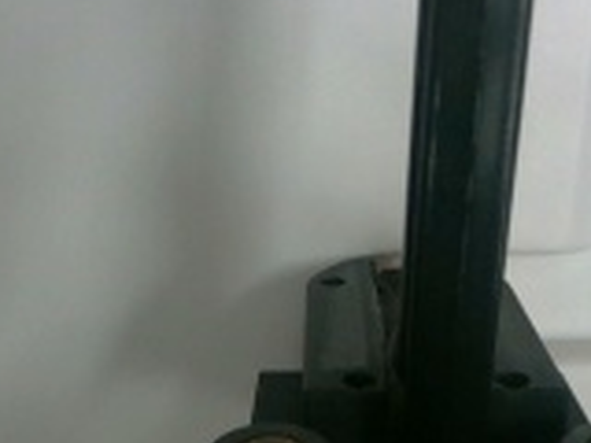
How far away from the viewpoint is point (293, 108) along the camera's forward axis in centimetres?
14.5

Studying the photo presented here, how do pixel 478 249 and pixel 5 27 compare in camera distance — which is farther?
pixel 5 27

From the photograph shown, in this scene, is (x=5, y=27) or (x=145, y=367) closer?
(x=5, y=27)

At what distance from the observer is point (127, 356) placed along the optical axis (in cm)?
16.2

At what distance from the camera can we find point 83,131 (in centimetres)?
14.5

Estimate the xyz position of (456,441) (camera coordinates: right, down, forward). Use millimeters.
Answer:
(16, 21, 76)

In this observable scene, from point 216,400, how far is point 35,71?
0.236 ft

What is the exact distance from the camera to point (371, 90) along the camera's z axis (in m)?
0.145

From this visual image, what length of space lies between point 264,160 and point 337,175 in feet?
0.045

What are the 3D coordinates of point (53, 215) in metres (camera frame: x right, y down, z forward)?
(-0.045, -0.001, 0.152)

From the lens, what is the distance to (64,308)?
0.160 meters

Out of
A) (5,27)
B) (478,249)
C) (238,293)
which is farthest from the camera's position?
(238,293)

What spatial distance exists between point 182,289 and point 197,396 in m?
0.023

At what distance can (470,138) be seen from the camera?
0.235ft

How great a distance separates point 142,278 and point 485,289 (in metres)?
0.096

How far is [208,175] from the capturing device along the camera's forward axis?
5.88 inches

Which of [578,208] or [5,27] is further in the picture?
[578,208]

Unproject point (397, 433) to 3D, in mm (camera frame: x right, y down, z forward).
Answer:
(10, 22, 80)

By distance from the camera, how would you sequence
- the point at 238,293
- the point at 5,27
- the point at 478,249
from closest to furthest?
the point at 478,249
the point at 5,27
the point at 238,293

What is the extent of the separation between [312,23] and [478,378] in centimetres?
8.3

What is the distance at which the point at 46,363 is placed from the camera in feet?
0.534

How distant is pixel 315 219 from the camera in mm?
152
